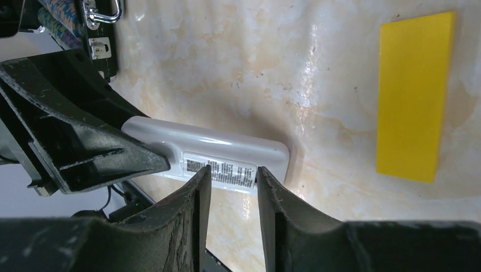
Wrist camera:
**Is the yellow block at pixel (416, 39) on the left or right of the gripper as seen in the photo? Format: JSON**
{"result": "right"}

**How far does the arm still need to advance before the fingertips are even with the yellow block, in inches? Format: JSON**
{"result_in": 0.6}

